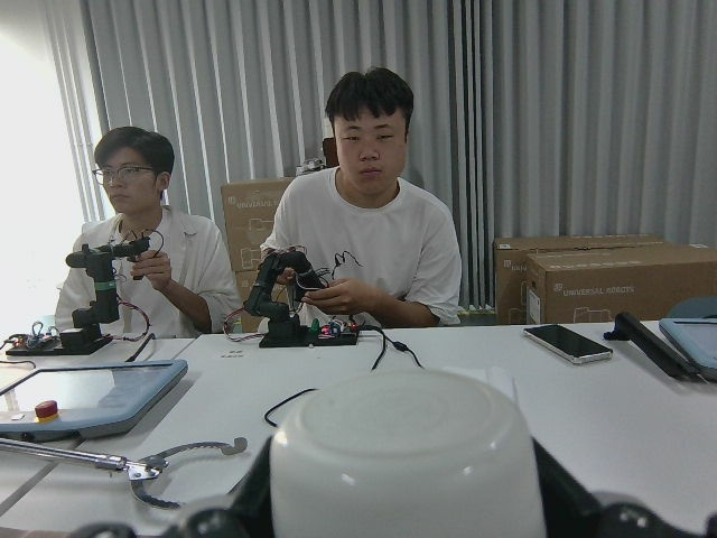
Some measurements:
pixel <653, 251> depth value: 2.7 m.
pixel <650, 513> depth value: 0.1 m.
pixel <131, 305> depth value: 1.3 m.
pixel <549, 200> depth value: 3.2 m.
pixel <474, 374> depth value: 0.9 m.
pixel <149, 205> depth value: 1.4 m.
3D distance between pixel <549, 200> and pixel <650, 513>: 3.3 m.
